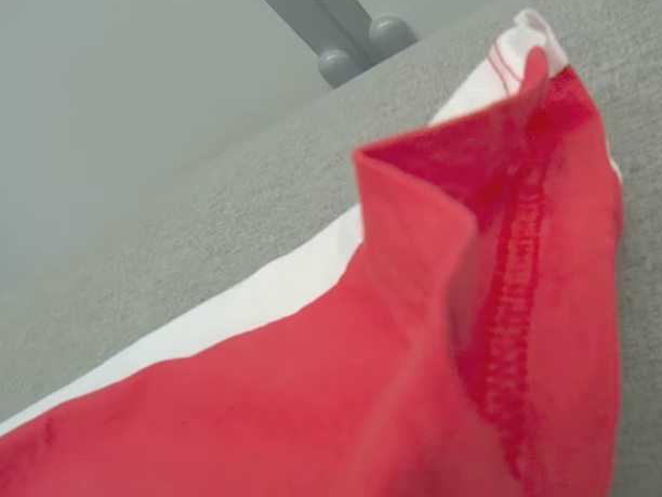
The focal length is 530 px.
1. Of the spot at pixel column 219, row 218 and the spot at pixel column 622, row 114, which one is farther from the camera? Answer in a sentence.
Of the spot at pixel column 622, row 114 and the spot at pixel column 219, row 218, the more remote from the camera is the spot at pixel column 219, row 218.
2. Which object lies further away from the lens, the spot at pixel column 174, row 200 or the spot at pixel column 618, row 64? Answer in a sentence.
Of the spot at pixel column 174, row 200 and the spot at pixel column 618, row 64, the one farther from the camera is the spot at pixel column 174, row 200.
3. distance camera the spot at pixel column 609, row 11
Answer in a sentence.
The z-distance from the camera to the spot at pixel column 609, row 11 is 18.3 centimetres.
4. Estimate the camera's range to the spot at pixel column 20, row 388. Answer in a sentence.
The camera sees the spot at pixel column 20, row 388 at a depth of 35.3 centimetres.
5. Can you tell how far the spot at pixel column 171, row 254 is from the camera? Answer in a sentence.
Relative to the camera, the spot at pixel column 171, row 254 sits at a depth of 31.4 centimetres.
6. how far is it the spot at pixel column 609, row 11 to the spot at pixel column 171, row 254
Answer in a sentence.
The straight-line distance between the spot at pixel column 609, row 11 and the spot at pixel column 171, row 254 is 24.3 centimetres.
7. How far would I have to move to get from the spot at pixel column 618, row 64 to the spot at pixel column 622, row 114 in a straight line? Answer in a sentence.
The segment joining the spot at pixel column 618, row 64 and the spot at pixel column 622, row 114 has a length of 2.4 centimetres.
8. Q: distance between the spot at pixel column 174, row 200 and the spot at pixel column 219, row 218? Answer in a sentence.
The distance from the spot at pixel column 174, row 200 to the spot at pixel column 219, row 218 is 5.8 centimetres.
